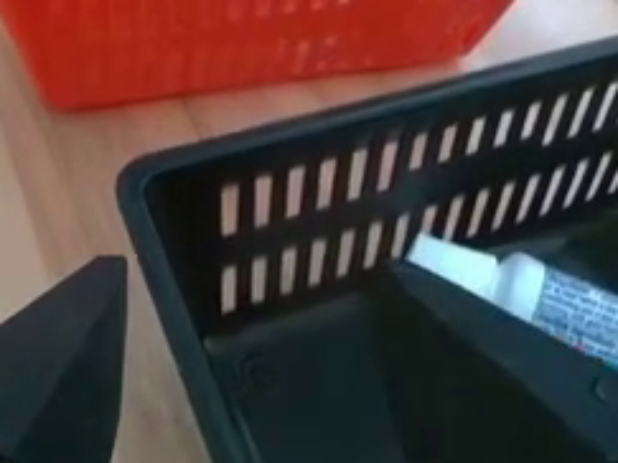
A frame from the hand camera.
camera-to-red bin at [263, 21] distance (centimetres): 19.9
black bin pixel: [532, 217]
the point at [151, 331] or the point at [105, 365] in front: point at [105, 365]
